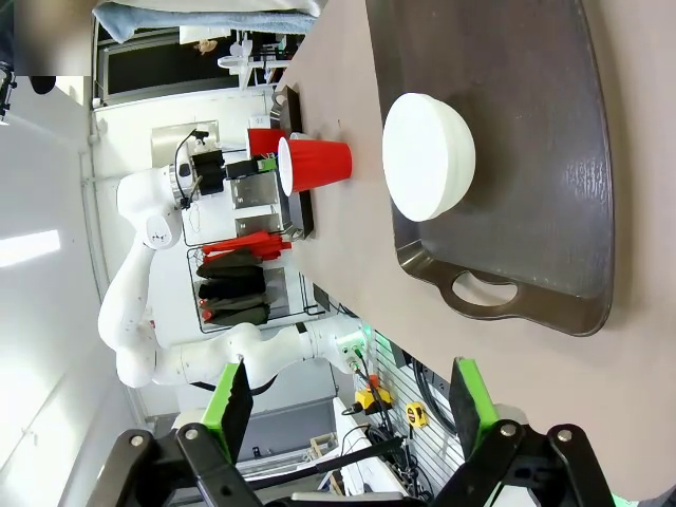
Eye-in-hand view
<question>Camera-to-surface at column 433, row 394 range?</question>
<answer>About 0.775 m</answer>
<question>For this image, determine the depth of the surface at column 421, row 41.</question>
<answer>About 0.351 m</answer>
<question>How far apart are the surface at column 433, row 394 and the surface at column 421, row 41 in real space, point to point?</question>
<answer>About 0.676 m</answer>
